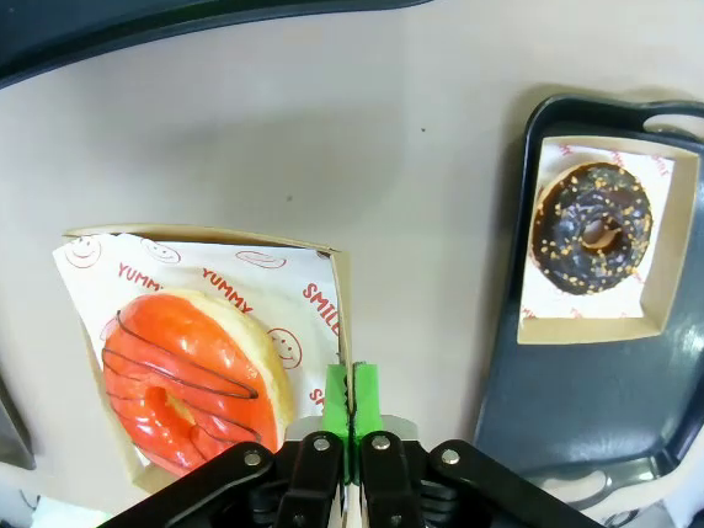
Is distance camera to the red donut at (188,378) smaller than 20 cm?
yep
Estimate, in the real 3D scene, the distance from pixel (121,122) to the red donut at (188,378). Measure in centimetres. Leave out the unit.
21.7
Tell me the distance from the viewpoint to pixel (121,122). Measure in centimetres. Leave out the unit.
27.3
